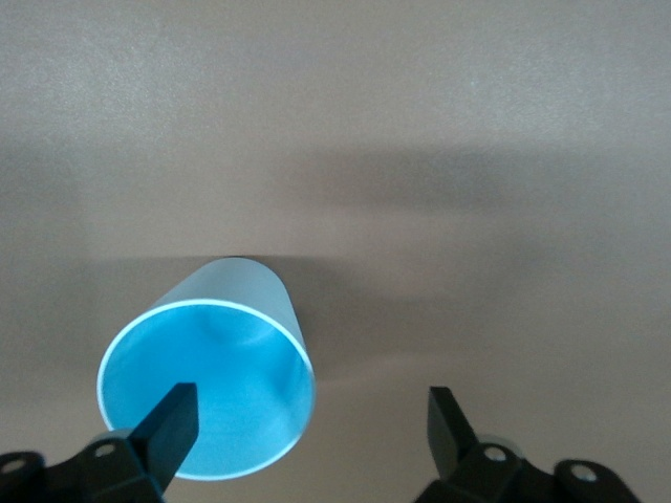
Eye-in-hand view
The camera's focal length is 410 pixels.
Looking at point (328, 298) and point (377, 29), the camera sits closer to point (377, 29).
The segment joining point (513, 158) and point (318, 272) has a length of 12.3 cm.
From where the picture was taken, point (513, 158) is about 21.8 cm away.
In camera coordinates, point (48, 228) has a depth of 20.3 cm.
